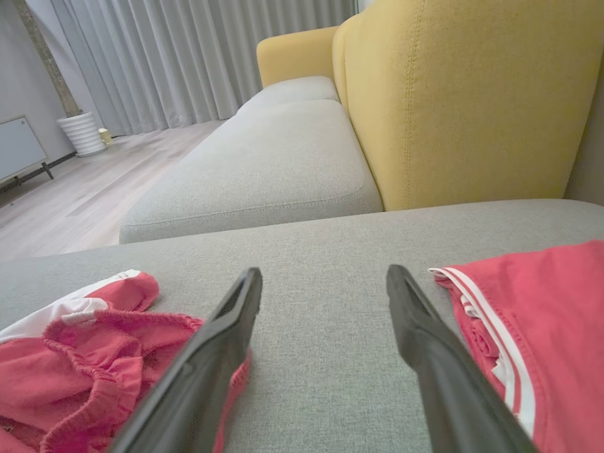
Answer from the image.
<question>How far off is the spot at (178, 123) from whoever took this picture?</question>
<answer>3.82 m</answer>
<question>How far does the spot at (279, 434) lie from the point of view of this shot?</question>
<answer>0.19 m</answer>
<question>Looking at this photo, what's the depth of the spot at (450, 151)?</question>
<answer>0.48 m</answer>
